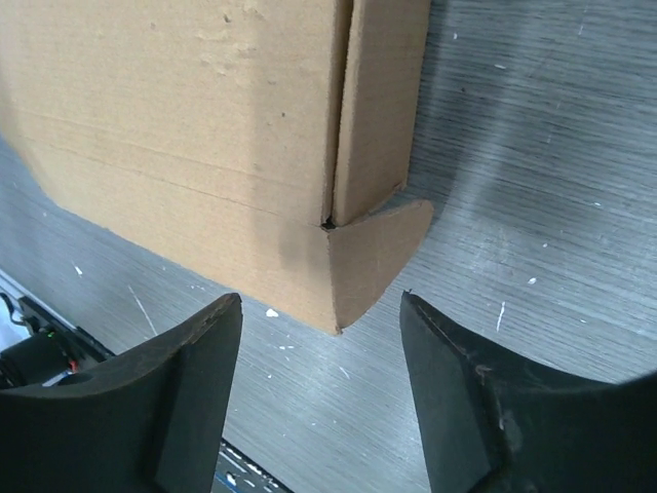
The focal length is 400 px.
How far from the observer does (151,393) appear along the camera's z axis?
0.245ft

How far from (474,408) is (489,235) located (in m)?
0.119

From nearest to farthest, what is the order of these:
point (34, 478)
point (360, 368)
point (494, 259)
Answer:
point (34, 478)
point (494, 259)
point (360, 368)

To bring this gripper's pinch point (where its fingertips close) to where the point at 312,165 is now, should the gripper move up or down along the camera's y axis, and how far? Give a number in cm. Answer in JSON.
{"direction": "up", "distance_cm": 4.5}

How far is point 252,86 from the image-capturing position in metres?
0.133

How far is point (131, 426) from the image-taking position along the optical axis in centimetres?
6.7

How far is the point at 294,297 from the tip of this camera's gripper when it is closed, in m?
0.017

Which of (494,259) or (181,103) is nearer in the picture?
(181,103)

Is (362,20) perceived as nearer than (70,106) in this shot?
Yes

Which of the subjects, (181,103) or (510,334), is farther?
(510,334)

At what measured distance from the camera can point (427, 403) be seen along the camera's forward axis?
113 millimetres

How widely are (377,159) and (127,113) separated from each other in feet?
0.371

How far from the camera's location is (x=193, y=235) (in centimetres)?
18.7

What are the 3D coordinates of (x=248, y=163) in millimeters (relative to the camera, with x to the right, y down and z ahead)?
(-27, -32, 146)

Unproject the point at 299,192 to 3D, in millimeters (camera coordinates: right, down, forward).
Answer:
(-8, -20, 138)

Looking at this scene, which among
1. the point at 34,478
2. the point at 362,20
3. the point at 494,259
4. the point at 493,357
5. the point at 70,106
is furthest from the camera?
the point at 70,106

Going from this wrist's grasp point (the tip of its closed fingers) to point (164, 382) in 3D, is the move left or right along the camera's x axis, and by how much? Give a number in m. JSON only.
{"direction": "left", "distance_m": 0.030}

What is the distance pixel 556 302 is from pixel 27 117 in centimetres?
30.4

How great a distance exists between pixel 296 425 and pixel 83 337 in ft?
1.095

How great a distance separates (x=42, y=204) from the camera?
0.423 meters

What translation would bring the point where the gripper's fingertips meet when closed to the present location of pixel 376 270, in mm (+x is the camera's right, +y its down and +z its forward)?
(24, -10, 13)

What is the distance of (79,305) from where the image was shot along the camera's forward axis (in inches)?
18.65

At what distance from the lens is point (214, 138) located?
0.152 meters

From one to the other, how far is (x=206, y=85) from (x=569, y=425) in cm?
14.4

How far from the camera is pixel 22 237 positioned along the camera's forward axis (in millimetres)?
491

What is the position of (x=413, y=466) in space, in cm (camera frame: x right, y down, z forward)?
(6.0, 14.4, 26.6)
